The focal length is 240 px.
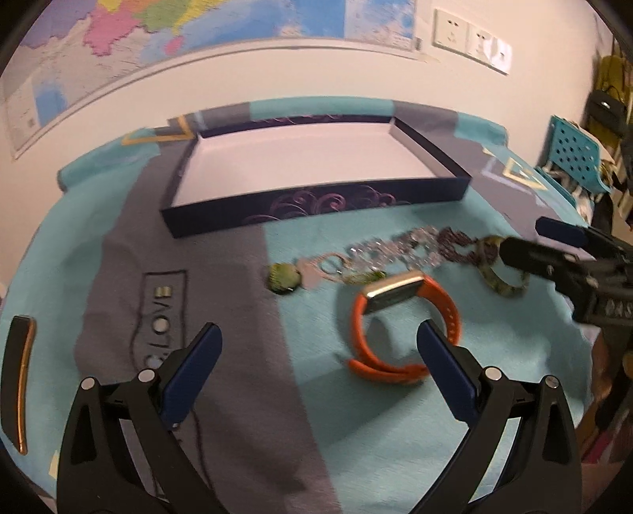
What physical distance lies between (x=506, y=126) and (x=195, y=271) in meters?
0.763

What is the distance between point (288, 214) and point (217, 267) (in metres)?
0.072

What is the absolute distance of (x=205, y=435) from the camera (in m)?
0.091

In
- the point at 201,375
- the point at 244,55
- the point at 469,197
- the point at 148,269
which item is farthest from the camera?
the point at 244,55

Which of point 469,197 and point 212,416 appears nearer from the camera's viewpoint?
point 212,416

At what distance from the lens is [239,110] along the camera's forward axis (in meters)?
0.328

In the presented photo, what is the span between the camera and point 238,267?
167 millimetres

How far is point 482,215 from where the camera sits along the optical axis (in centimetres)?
21.9

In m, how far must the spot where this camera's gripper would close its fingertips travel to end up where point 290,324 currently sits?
0.020

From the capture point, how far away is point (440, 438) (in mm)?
91

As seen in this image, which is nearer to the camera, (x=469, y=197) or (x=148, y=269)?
(x=148, y=269)

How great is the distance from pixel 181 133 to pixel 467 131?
0.586 metres

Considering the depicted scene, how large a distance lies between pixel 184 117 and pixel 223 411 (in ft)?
1.337

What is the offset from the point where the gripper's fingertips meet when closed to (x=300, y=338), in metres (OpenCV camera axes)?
(-0.010, 0.013, 0.004)

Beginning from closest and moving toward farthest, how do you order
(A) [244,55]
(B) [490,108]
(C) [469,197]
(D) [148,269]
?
(D) [148,269]
(C) [469,197]
(A) [244,55]
(B) [490,108]

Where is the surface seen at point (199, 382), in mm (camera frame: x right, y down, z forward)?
(-47, 50, 78)

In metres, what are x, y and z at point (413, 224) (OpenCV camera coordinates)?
(0.084, -0.027, 0.202)

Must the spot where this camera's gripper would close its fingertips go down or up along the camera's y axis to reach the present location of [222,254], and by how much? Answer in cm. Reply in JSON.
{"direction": "up", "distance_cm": 3.5}

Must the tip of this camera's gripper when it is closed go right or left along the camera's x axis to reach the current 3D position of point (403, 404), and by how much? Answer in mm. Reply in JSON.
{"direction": "right", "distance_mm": 46}

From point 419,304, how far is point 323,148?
228mm

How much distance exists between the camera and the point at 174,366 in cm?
6.9

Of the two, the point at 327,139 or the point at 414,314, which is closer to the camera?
the point at 414,314

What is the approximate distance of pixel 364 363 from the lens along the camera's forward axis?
0.395 feet

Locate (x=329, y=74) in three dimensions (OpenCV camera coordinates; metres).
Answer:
(0.019, -0.306, 0.331)

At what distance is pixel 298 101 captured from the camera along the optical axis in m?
0.346

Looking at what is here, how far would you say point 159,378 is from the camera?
2.40 inches

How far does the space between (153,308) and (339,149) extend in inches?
10.61
